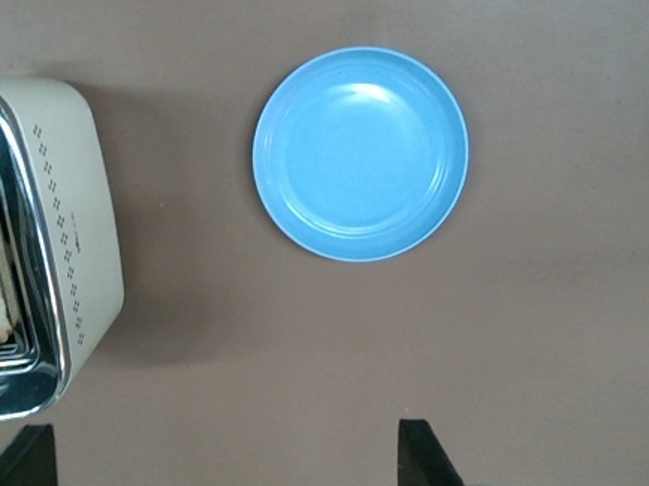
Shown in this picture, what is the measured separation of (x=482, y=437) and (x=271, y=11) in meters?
0.49

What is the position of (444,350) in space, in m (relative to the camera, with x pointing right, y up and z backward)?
(0.123, -0.111, -0.620)

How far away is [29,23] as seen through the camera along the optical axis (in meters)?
0.50

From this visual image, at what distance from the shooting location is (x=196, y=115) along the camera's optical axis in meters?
0.54

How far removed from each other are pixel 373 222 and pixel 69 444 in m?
0.41

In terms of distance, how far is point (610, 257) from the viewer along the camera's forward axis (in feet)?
2.00

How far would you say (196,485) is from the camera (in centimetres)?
64.0

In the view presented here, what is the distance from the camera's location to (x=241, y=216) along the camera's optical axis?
56.6 centimetres

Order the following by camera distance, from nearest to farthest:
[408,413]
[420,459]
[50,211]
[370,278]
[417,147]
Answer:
[420,459] < [50,211] < [417,147] < [370,278] < [408,413]

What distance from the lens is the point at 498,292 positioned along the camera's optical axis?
0.61 m

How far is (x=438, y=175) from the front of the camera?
0.56m

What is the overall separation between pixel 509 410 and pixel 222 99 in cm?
44.1

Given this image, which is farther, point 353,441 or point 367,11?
point 353,441

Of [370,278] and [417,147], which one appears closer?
[417,147]

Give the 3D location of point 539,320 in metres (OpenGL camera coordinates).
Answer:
(0.218, -0.079, -0.620)

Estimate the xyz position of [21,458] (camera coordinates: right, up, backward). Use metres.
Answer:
(-0.068, -0.049, -0.126)

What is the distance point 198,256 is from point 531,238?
33.2 cm

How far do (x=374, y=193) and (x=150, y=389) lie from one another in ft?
1.02

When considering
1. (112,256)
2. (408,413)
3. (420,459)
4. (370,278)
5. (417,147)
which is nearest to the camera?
(420,459)

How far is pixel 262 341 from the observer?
1.974ft

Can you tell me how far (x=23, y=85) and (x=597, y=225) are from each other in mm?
538

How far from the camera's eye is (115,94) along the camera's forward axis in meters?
0.53

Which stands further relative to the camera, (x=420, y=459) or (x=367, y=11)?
(x=367, y=11)
